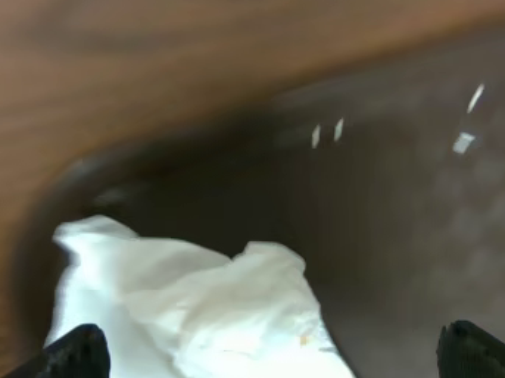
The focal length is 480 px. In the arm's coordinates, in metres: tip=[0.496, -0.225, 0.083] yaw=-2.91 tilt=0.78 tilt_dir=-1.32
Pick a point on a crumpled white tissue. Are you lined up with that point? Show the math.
Crumpled white tissue: pixel (198, 333)
Spot straight below the gripper: (274, 344)
Offset right in the picture ~ -0.023 m
Offset up in the picture ~ 0.002 m
Picture right, in the arm's axes = (cos(yaw), sin(yaw)) = (cos(-2.91), sin(-2.91)) = (-0.973, -0.230)
Picture up, in the arm's axes = (-sin(yaw), cos(yaw)) = (0.230, -0.973)
Move = offset right * picture right + offset up * picture up = -0.023 * (-0.973, -0.230) + 0.002 * (0.230, -0.973) = (0.023, 0.003) m
New position = tip + move = (0.496, -0.225) + (0.023, 0.003) = (0.519, -0.222) m
Distance to move = sqrt(0.023**2 + 0.003**2) = 0.023 m
Lined up (within 0.02 m)? 0.023 >= 0.02, so no
